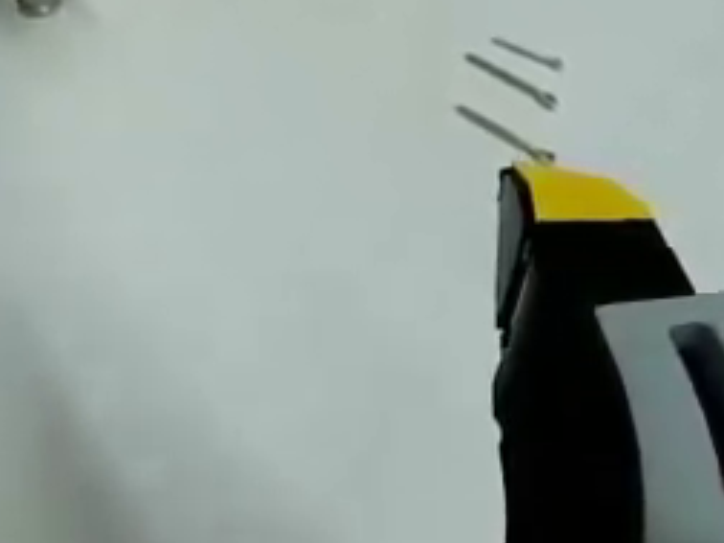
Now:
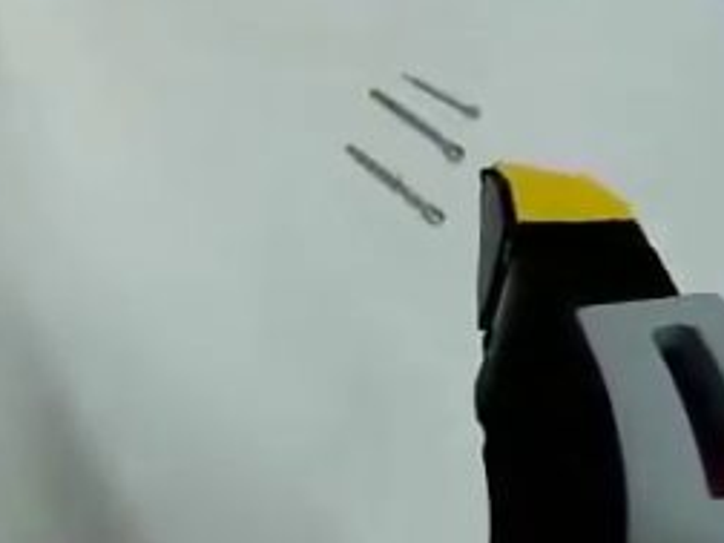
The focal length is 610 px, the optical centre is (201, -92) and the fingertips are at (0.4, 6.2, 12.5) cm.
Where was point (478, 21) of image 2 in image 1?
out of view
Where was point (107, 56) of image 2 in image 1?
[204, 52]
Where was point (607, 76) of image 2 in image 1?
[659, 23]
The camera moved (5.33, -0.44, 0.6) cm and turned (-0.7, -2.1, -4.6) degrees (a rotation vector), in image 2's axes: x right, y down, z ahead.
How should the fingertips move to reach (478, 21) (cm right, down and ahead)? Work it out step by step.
Match in image 1: out of view, so can't triangulate
Depth by eye: about 29.5 cm
Right of the camera: about 14.6 cm
Down from the camera: about 6.0 cm
From the fingertips = (right, down, depth) - fingertips = (14.6, 6.0, 29.5) - (0.4, 6.2, 12.5) = (14.2, -0.2, 17.0) cm
If I closed now, would that point be between the fingertips? no
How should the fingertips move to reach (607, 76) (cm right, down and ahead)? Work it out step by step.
Match in image 1: (659, 23)
Lens distortion: too large to triangulate
Depth by eye: about 25.6 cm
Right of the camera: about 21.0 cm
Down from the camera: about 8.7 cm
From the fingertips = (right, down, depth) - fingertips = (21.0, 8.7, 25.6) - (0.4, 6.2, 12.5) = (20.6, 2.5, 13.1) cm
If I closed now, would that point be between the fingertips? no
